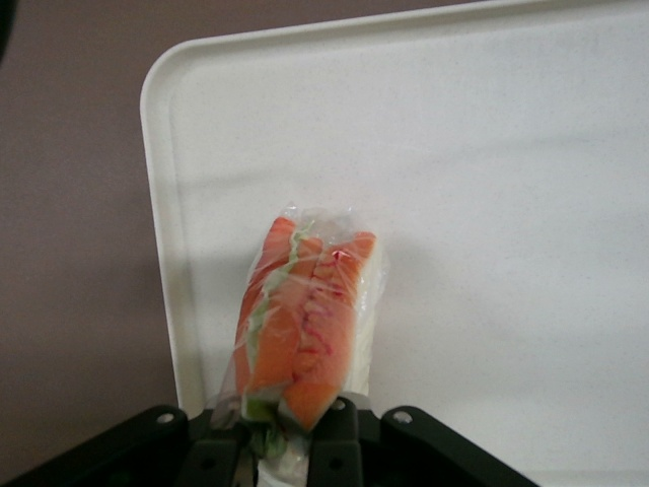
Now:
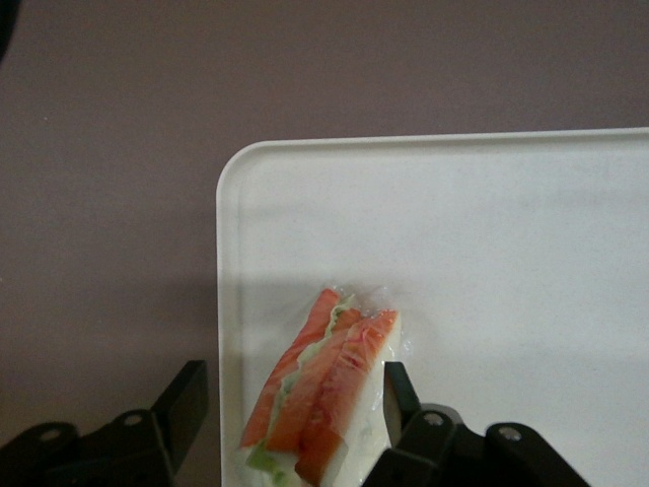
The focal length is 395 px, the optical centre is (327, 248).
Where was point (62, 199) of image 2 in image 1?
out of view
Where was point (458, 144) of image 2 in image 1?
[421, 26]
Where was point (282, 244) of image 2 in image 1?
[226, 167]
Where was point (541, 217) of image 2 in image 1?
[522, 107]
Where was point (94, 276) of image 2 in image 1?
[13, 228]
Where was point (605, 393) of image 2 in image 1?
[601, 301]
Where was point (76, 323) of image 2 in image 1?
[0, 285]
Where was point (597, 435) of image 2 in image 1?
[594, 348]
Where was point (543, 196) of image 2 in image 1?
[523, 81]
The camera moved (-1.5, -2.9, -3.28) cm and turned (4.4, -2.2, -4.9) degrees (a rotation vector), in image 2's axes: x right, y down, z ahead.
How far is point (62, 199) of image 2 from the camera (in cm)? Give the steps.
In image 1: out of view, so can't triangulate
Depth by eye ≈ 27.9 cm
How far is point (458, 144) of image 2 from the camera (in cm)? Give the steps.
In image 1: (421, 26)
Lens distortion: small
Without the rotation = (421, 26) rotated by (-4.4, 2.2, 4.9) degrees = (450, 71)
Parallax in y = 71 - 144 = -73 px
Pixels from centre = 71 - 248 = -177 px
Depth = (focal length * move down - pixels from centre * move ahead) / parallax = (395 * (-2.9) - (-177) * (-3.28)) / (-73) = (-1145.5 - 580.56) / (-73) = -1726.06 / (-73) = 23.6 cm
